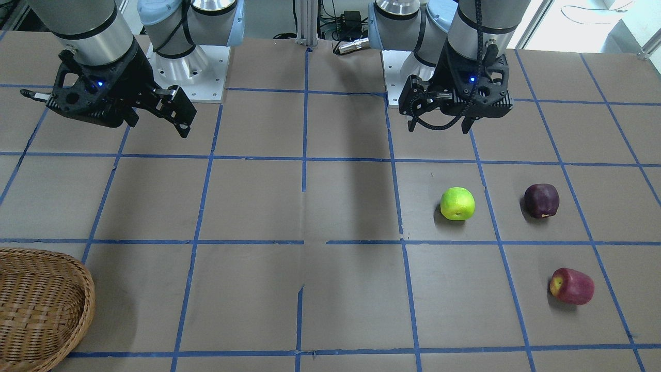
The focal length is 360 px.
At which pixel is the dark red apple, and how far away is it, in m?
(540, 200), 0.871 m
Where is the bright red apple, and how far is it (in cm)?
(571, 285), 76.2 cm
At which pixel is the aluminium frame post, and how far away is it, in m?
(307, 9), 1.091 m
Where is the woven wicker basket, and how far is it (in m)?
(48, 299), 0.743 m
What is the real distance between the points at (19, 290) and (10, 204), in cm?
24.1
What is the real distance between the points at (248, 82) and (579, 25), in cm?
250.2
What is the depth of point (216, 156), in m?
0.958
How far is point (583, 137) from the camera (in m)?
1.048
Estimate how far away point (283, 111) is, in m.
1.043
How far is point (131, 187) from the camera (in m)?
0.902
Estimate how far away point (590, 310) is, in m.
0.800
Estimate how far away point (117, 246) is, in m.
0.827
